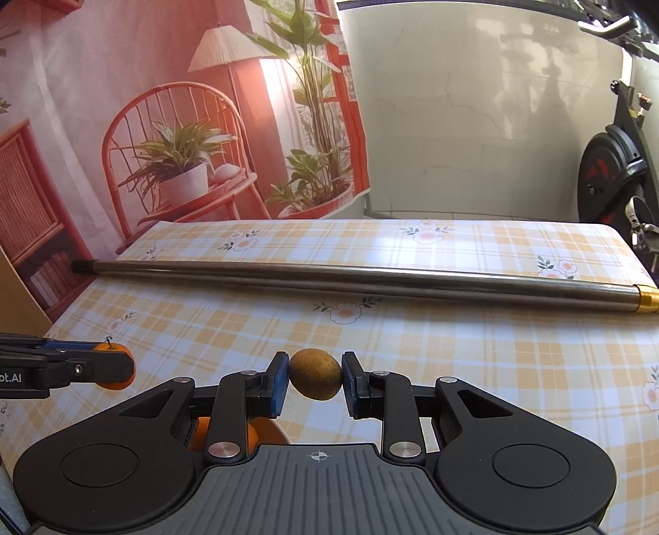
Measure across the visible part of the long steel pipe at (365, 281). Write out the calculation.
Physical size ≈ 2.6 cm
Edge pixels: (365, 293), (366, 266)
Size in the image = √((366 − 365)² + (293 − 266)²) = 27 px
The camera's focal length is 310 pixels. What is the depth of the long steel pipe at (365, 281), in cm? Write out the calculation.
Depth = focal length × physical size ÷ size in the image = 310 × 2.6 ÷ 27 = 29.9 cm
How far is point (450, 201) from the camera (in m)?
1.287
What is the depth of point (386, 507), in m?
0.042
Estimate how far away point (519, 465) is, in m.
0.045
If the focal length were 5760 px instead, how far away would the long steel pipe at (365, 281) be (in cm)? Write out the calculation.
Depth = focal length × physical size ÷ size in the image = 5760 × 2.6 ÷ 27 = 554.7 cm
